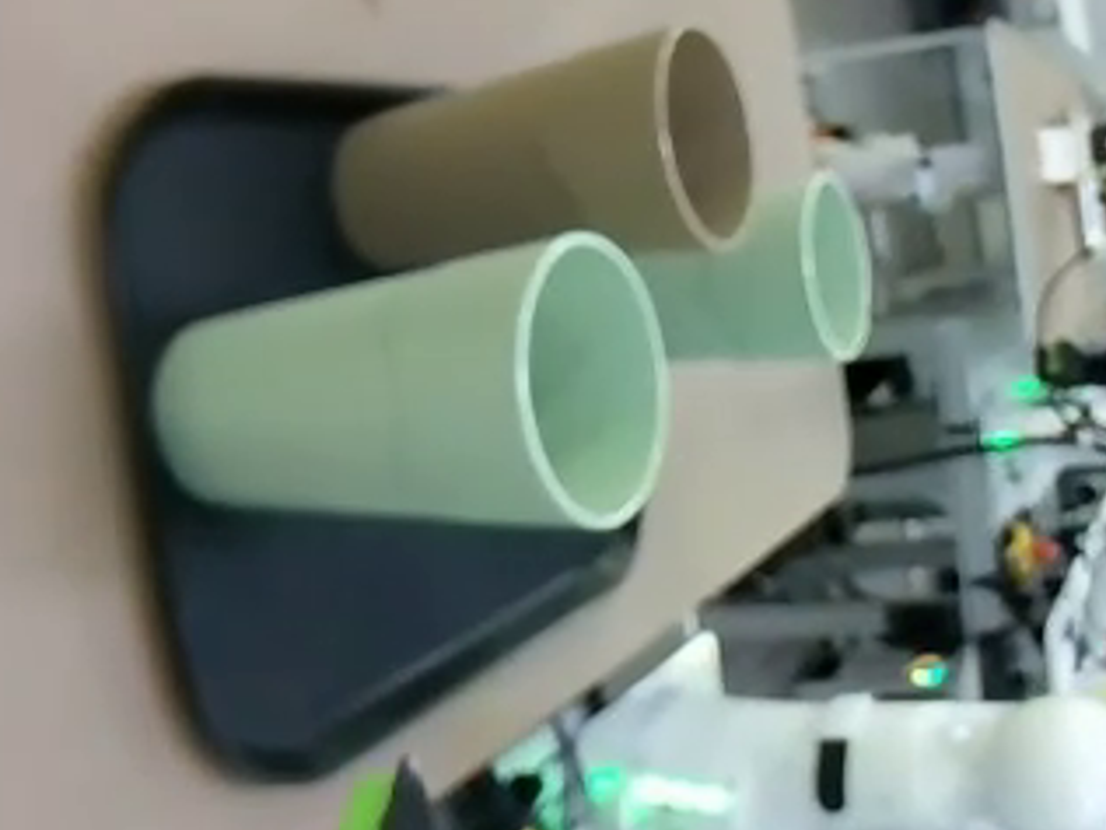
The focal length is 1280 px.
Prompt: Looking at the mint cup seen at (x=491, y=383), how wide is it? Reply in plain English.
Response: The estimated width of the mint cup seen at (x=491, y=383) is 7.4 centimeters.

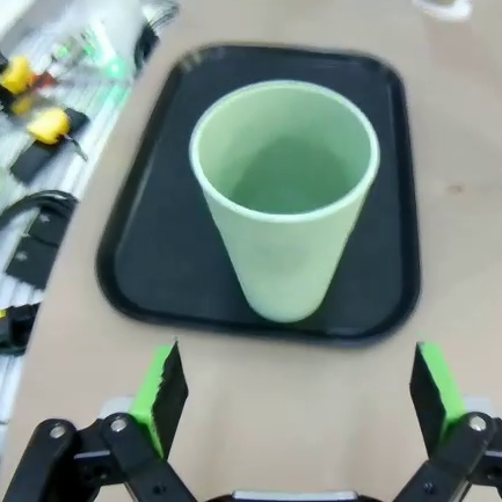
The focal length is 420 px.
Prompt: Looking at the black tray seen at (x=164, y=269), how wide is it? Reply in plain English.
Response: The estimated width of the black tray seen at (x=164, y=269) is 25.8 centimeters.

